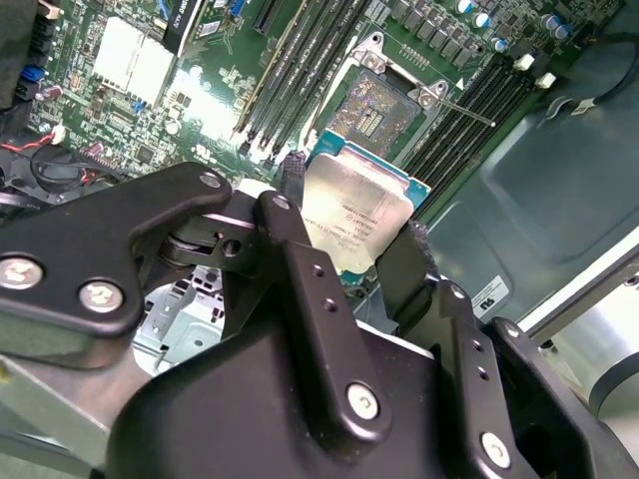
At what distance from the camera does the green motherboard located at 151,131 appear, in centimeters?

29.6 centimetres

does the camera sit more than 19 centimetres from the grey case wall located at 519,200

yes

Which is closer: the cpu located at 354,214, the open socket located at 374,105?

the cpu

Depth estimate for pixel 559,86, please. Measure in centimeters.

26.5 centimetres

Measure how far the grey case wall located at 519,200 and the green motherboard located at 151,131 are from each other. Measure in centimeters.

26.3 centimetres

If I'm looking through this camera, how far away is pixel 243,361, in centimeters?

6.6 centimetres

